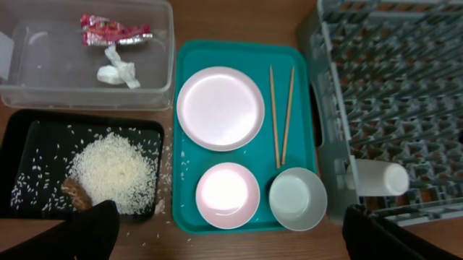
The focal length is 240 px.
Would the small white bowl at column 298, row 198 remain out ahead of the end effector after it moves 50cm forward? -> no
If we only count the gripper's forward direction, how far is the pale round bowl at column 227, row 188 from the fingertips (centimeters)? Use a full sentence. -> The fingertips would draw level with the pale round bowl at column 227, row 188 after a forward move of 30.1cm.
How much does the wrist need to advance for the fingertips to be even with the small white cup at column 383, row 176 (centimeters)? Use a full sentence. -> The forward offset of the small white cup at column 383, row 176 from the gripper's fingertips along the gripper's pointing direction is 26.2cm.
Question for the scene: gripper goes 20cm ahead in its facing direction — is the plate at column 221, row 110 still beyond it? -> yes
I'm aiming for the pale round bowl at column 227, row 188: left or right from here? Use a full sentence. -> To center on the pale round bowl at column 227, row 188, the arm must translate left.
